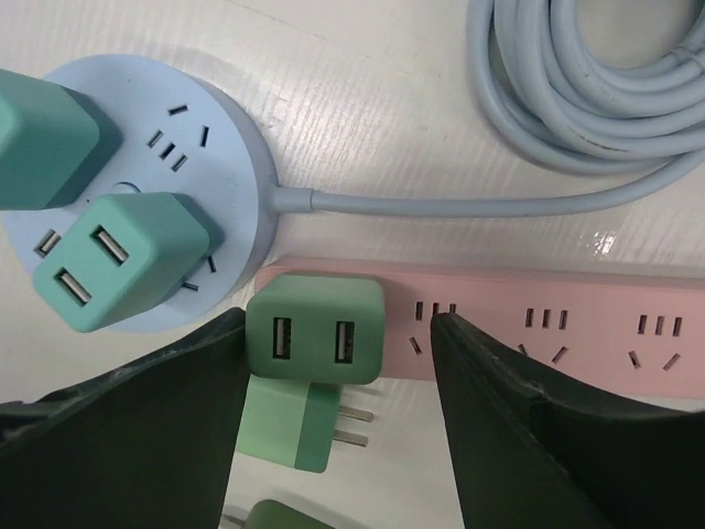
Question: Say which is nearer to the lens: the point at (407,454) or the point at (702,392).
Answer: The point at (702,392).

Question: In the actual world, the point at (702,392) is how far from the point at (492,104)? A rough figure will do. Don't use digits.
Answer: Fourteen centimetres.

Question: If I'm looking through this camera, how far away is the point at (631,249)? A rough figure will do. Don't use digits.
Answer: Eighteen centimetres.

Question: the depth at the point at (659,186)? A rough figure will do. Don't use digits.
Answer: Sixteen centimetres.

Question: Looking at this photo, what's the depth of the point at (582,206)? A rough figure will do. Don't use digits.
Answer: Sixteen centimetres.

Question: need distance the point at (538,230) to the point at (631,249)
A rough figure will do. Don't use digits.
Answer: Four centimetres.

Question: How far off is the point at (492,104) from whoever took this picture? A rough figure will do. Don't use digits.
Answer: Sixteen centimetres.

